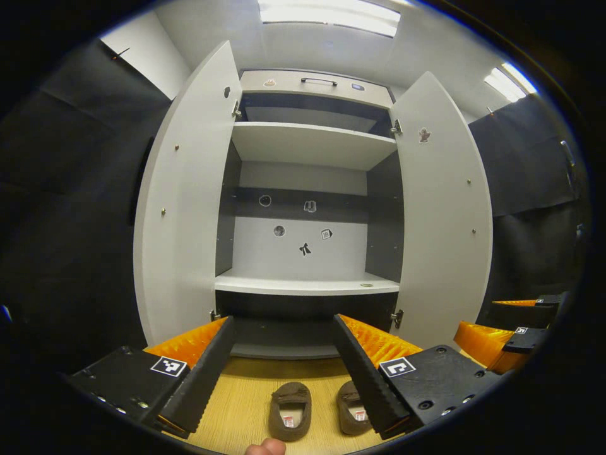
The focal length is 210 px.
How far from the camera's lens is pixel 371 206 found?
2.380 feet

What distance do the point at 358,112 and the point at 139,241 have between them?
749 mm

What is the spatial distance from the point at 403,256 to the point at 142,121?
1.37 m

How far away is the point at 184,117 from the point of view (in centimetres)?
21.1

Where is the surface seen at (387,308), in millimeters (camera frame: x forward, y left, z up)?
(512, -253, -265)

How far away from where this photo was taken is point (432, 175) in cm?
37.9

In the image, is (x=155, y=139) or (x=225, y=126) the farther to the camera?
(x=225, y=126)

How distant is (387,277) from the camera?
22.21 inches

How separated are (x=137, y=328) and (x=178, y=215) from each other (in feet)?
3.32

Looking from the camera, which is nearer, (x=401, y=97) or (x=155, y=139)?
(x=155, y=139)

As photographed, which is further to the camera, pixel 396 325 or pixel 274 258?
pixel 274 258

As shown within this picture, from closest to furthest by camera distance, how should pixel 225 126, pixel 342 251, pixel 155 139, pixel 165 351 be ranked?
pixel 165 351, pixel 155 139, pixel 225 126, pixel 342 251

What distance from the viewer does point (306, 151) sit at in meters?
0.65

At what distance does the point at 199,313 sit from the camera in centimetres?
32.1

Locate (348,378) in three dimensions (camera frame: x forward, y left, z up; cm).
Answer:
(42.1, -14.5, -50.0)

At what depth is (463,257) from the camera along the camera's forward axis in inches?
11.11

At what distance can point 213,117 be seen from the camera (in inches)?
12.77

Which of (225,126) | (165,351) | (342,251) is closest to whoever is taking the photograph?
(165,351)

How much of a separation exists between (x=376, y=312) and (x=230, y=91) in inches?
33.21

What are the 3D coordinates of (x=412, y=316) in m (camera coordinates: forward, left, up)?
(0.395, -0.271, -0.244)

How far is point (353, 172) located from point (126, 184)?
1063 mm

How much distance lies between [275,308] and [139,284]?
0.59m

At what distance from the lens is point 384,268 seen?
1.959ft
